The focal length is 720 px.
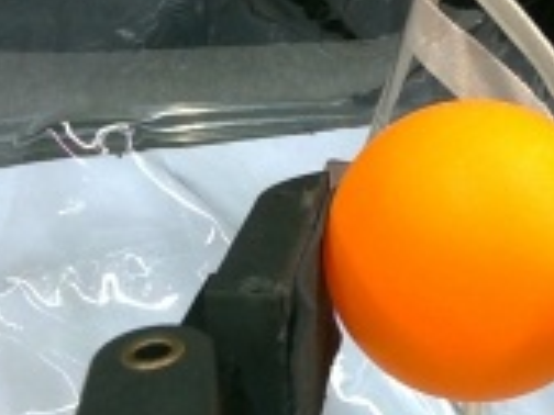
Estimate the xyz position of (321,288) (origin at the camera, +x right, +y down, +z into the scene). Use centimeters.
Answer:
(0.6, 1.0, 8.8)

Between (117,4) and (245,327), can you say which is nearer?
(245,327)

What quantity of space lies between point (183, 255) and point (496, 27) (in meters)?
0.208

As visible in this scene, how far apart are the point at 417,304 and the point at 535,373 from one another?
0.017 metres

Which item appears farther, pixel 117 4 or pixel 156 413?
pixel 117 4

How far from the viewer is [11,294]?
0.372 meters

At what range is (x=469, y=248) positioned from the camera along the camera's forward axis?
79 mm

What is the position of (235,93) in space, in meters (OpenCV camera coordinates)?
(-0.020, -0.060, 0.388)

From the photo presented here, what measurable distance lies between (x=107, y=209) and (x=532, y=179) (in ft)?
1.117

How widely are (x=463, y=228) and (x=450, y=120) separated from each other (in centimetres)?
1.5

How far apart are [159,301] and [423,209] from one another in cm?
30.9

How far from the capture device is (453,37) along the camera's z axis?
0.285 metres

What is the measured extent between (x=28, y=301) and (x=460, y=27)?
0.241 meters

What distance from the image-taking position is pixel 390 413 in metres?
0.360

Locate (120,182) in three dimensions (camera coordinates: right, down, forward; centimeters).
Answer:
(-8.1, -1.4, 40.4)

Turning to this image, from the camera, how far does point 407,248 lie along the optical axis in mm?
81

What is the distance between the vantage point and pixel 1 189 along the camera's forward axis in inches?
15.92

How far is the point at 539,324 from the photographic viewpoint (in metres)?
0.079

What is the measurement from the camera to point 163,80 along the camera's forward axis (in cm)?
36.4

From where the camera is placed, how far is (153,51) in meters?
0.346
